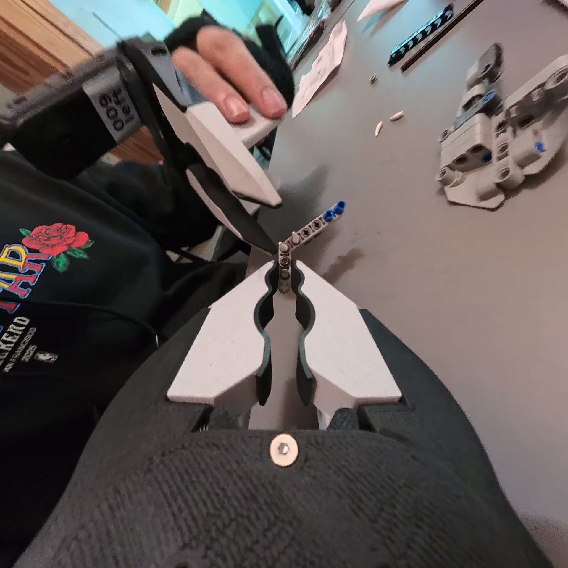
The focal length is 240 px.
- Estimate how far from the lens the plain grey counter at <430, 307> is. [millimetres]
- It's 119 millimetres away.
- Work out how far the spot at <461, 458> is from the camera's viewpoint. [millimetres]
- I'd estimate 52 millimetres.
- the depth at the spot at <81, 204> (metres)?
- Estimated at 0.305 metres.
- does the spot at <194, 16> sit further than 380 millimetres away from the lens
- no
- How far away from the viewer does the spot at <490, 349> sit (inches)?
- Maybe 3.7 inches.
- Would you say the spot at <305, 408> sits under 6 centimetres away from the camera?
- no
